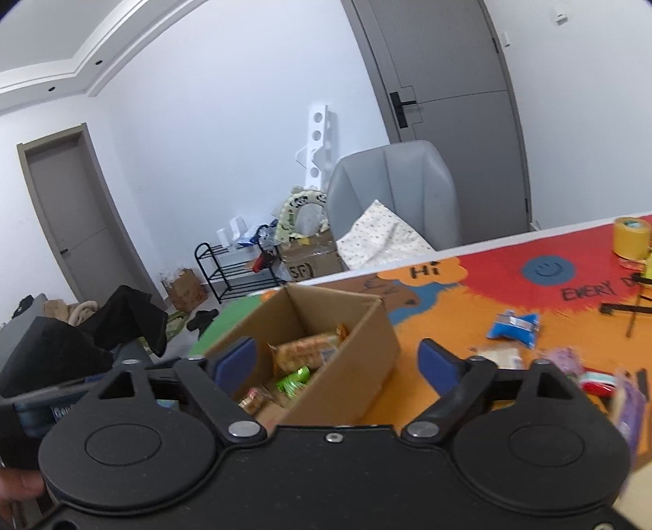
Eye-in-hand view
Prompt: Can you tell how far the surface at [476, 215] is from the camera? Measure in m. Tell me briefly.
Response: The depth of the surface at [476, 215] is 1.920 metres.

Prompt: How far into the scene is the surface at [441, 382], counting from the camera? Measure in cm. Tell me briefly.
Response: From the viewpoint of this photo, the surface at [441, 382] is 10.4 centimetres away.

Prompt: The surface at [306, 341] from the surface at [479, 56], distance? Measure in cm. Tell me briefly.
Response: The surface at [306, 341] and the surface at [479, 56] sit about 197.1 centimetres from each other.

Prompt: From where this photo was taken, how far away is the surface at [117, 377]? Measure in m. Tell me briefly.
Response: From where the picture was taken, the surface at [117, 377] is about 0.071 metres away.

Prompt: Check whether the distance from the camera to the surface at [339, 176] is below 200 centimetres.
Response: yes

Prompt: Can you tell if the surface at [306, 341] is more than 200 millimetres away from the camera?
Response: yes

